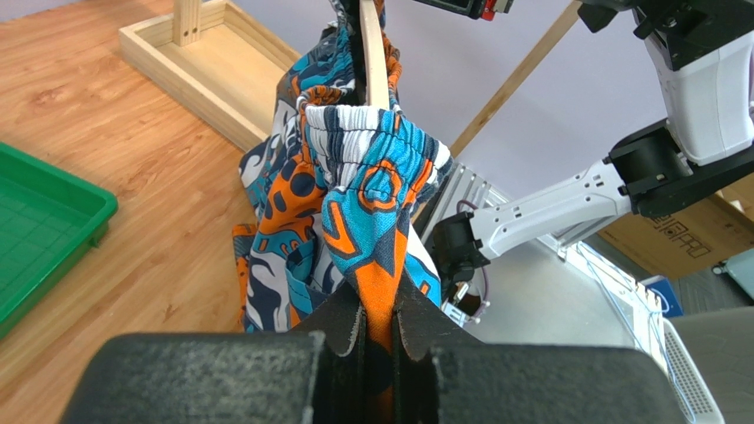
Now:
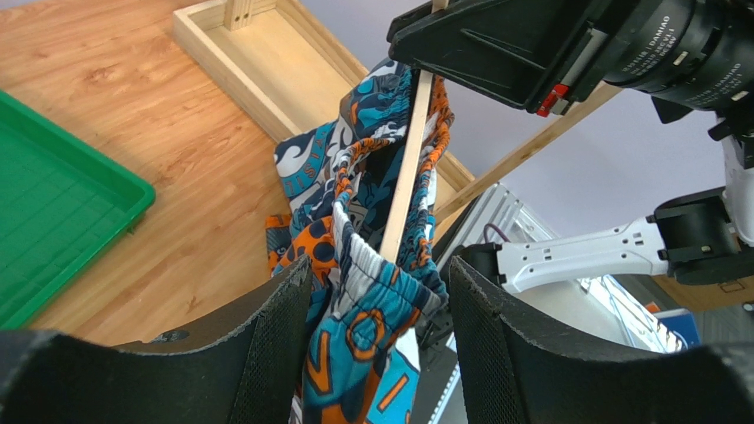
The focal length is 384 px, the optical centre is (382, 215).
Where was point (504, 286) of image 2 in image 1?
[481, 250]
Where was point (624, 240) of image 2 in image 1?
[586, 184]
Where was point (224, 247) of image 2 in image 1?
[196, 252]
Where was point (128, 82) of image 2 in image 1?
[78, 101]
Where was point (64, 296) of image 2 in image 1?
[26, 318]
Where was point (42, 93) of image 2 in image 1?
out of view
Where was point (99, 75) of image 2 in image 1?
[46, 96]
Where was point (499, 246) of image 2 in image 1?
[471, 213]
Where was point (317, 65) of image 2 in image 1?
[272, 72]
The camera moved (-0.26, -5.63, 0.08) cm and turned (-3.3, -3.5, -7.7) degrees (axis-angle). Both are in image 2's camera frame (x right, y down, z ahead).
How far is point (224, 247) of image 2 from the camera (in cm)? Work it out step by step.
In image 1: (196, 252)
Lens distortion: small
With the camera's turn undone = (196, 252) rotated by (3.3, 3.5, 7.7) degrees = (223, 206)
Shift in y = 206 - 247 = -41 px
Pixels from centre = 206 - 215 = -9 px
Depth = (focal length * move down - pixels from centre * move ahead) / shift = (384 * (-5.63) - (-9) * 0.08) / (-41) = (-2161.92 - (-0.72)) / (-41) = -2161.2 / (-41) = 52.7 cm
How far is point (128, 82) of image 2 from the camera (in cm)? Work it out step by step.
In image 1: (78, 101)
Lens distortion: small
With the camera's turn undone = (78, 101) rotated by (3.3, 3.5, 7.7) degrees = (127, 45)
Shift in y = 45 - 82 = -37 px
Pixels from centre = 45 - 215 = -170 px
Depth = (focal length * move down - pixels from centre * move ahead) / shift = (384 * (-5.63) - (-170) * 0.08) / (-37) = (-2161.92 - (-13.6)) / (-37) = -2148.32 / (-37) = 58.1 cm
